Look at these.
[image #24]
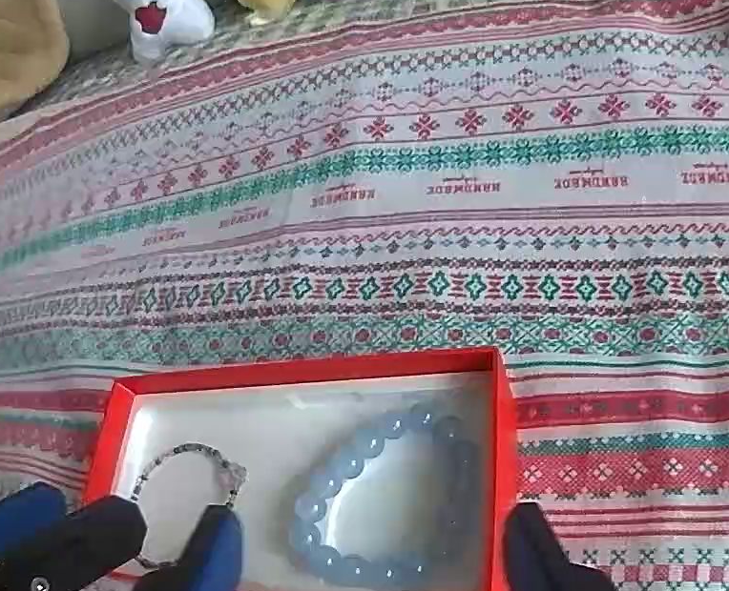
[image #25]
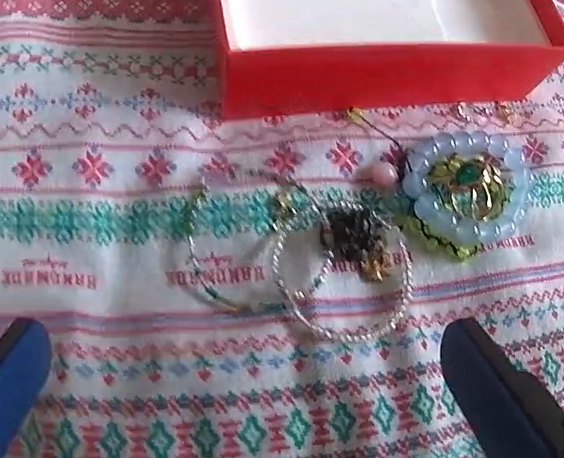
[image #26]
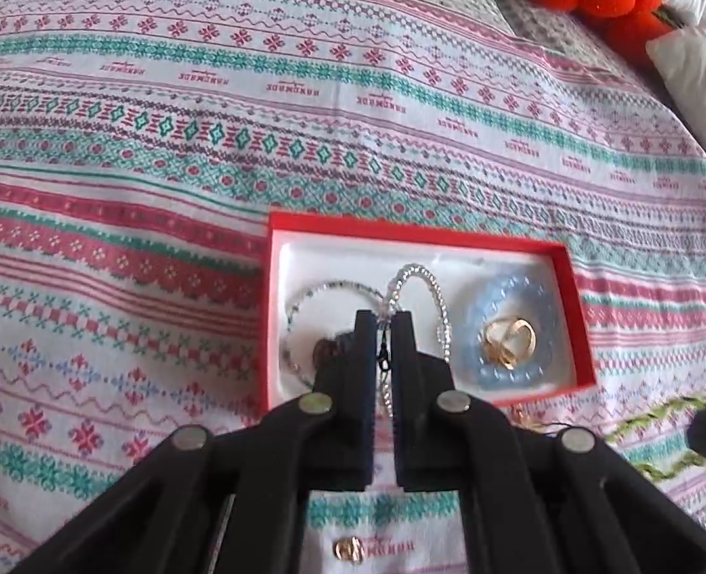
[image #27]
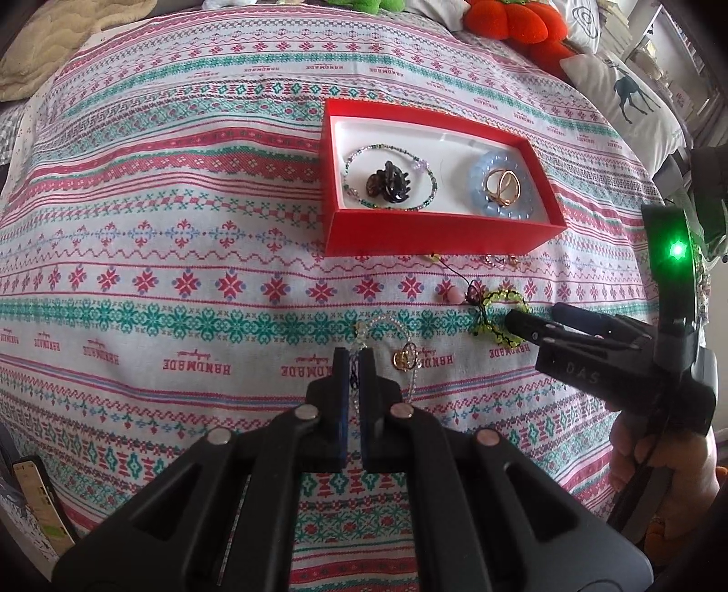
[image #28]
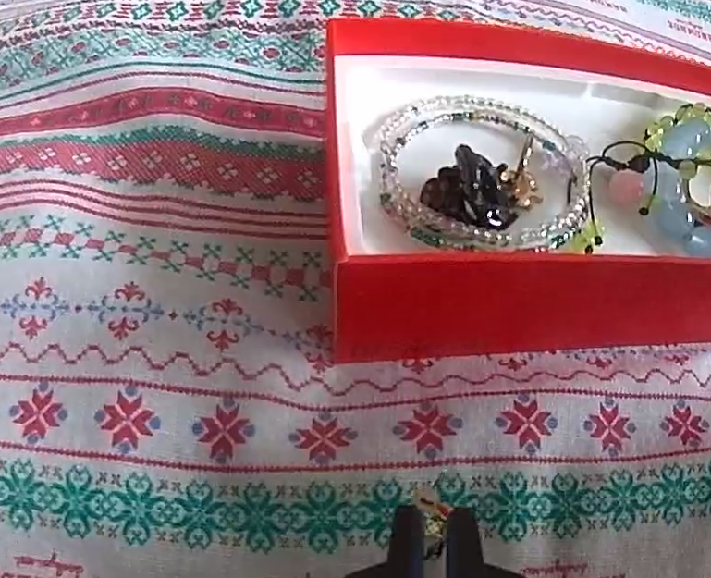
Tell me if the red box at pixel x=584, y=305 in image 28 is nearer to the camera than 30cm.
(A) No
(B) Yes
(B)
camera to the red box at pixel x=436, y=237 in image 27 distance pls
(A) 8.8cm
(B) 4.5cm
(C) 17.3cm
(C)
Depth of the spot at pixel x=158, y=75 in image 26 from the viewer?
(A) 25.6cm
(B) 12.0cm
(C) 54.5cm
(A)
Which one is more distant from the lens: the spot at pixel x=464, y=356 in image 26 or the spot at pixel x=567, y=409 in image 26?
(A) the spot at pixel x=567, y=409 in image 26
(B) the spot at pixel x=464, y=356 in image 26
(A)
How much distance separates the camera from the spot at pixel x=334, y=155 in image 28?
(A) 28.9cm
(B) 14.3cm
(B)
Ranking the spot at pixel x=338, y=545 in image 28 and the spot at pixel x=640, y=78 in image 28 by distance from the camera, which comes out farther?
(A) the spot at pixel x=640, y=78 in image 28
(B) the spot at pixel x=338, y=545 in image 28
(A)
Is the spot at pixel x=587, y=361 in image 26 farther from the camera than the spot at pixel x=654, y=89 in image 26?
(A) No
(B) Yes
(A)
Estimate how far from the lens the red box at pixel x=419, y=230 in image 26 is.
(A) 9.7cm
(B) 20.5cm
(B)
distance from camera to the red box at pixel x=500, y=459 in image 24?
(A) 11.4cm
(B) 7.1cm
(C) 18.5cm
(C)
